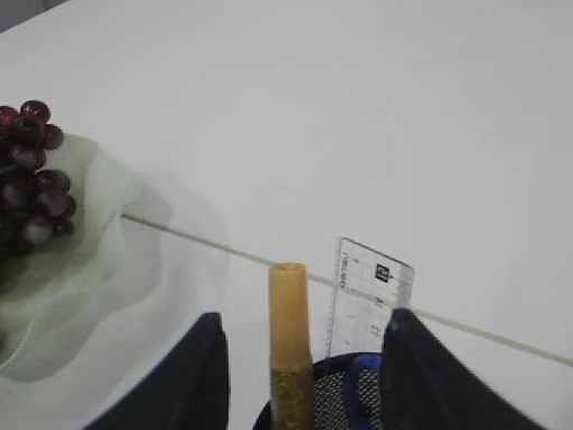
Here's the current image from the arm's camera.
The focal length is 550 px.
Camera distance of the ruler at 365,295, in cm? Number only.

18.8

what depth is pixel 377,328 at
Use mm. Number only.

188

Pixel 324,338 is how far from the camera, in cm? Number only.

32.5

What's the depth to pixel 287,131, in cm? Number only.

50.3

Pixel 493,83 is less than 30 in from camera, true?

yes

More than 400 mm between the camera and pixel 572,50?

yes

